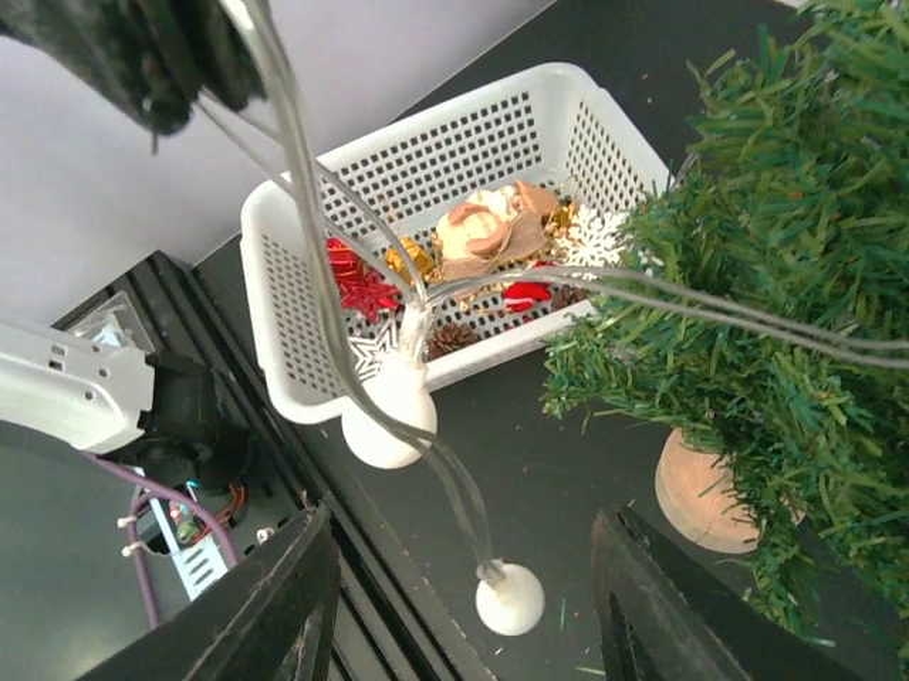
Report fingertip-to-tree @ (767, 283) range. Measure in cm.
11.7
